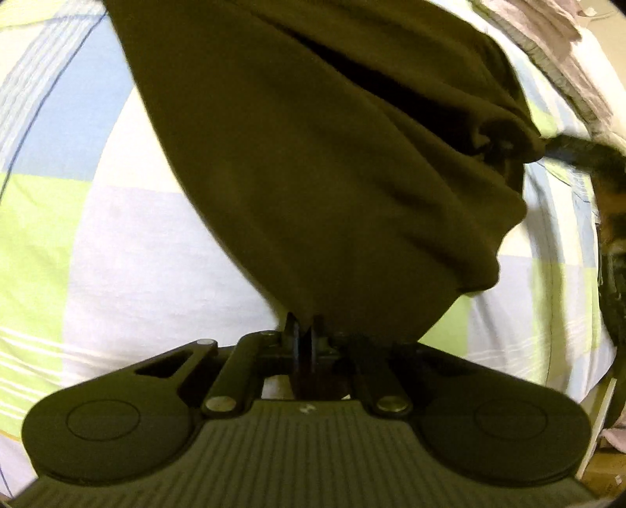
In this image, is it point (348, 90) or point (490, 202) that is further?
point (490, 202)

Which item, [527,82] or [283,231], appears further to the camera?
[527,82]

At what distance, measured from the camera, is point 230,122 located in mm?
146

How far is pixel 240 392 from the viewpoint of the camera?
0.217ft

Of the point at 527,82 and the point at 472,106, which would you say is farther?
the point at 527,82

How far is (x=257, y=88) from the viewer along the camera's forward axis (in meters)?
0.150

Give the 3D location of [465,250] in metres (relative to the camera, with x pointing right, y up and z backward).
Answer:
(0.103, 0.004, -0.178)

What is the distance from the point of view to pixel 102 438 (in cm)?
4.2

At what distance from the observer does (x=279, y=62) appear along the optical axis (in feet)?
0.479

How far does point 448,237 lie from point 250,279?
0.125 meters

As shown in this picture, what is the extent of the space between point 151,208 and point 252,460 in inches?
5.15

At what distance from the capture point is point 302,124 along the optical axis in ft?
0.499

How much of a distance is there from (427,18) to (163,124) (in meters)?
0.279

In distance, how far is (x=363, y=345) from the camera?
9.7cm

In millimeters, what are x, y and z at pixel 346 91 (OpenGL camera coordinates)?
(19, 92, -145)

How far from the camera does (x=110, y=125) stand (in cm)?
12.8

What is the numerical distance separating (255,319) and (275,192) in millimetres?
66

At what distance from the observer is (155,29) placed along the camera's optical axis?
127 millimetres

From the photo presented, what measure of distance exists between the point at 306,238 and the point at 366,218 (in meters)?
0.038

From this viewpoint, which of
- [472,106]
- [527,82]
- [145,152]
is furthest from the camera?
[527,82]

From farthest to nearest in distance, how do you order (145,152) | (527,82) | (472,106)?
1. (527,82)
2. (472,106)
3. (145,152)

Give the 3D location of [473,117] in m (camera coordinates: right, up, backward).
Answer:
(0.130, 0.111, -0.189)

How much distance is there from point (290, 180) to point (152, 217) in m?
0.076
